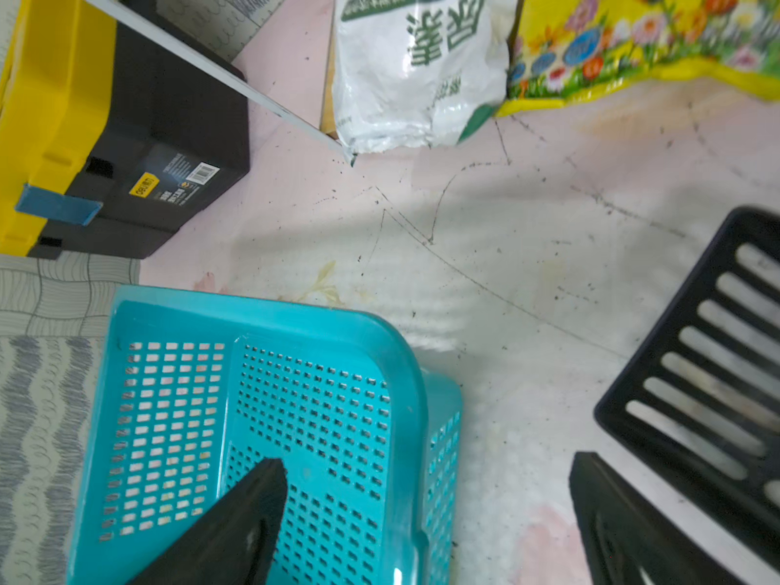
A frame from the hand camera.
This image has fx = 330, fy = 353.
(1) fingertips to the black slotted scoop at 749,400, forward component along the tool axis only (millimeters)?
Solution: about 38 millimeters
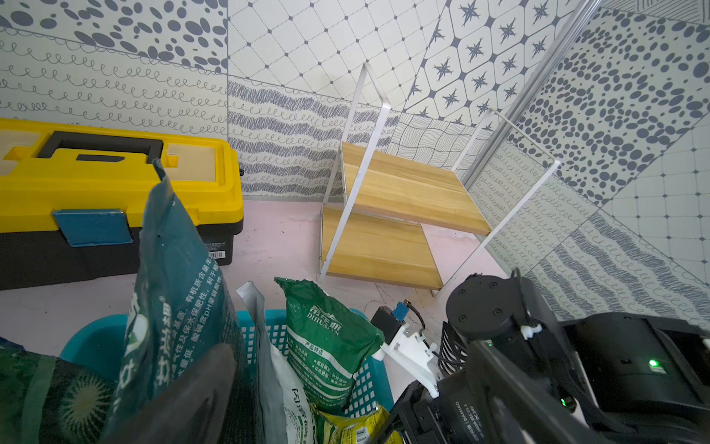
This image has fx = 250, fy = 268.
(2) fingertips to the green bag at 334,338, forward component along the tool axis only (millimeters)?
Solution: about 101 millimeters
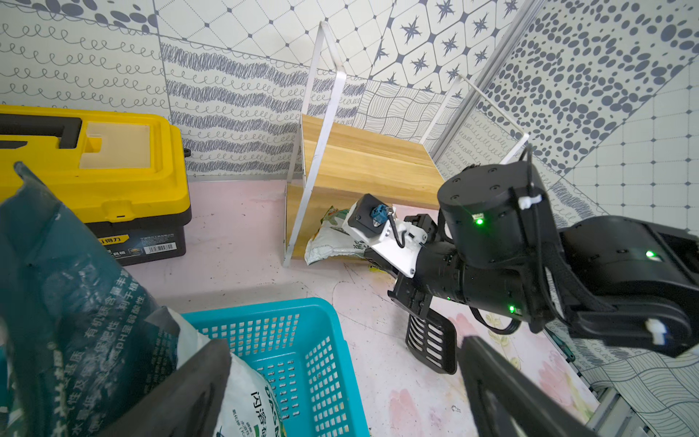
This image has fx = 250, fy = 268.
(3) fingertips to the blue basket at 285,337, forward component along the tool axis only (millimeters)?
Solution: about 192 millimeters
